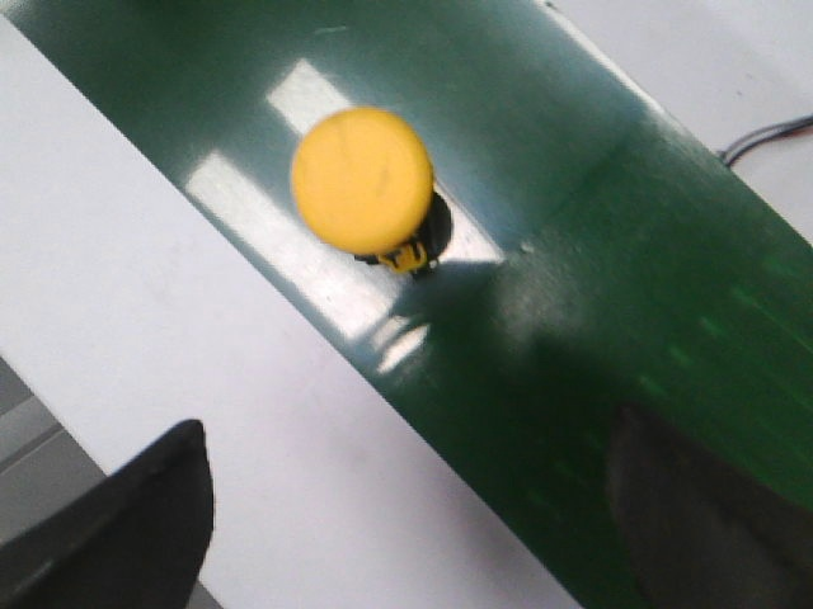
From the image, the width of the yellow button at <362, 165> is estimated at 3.3 cm.
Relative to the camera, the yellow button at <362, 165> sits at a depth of 14.9 cm.
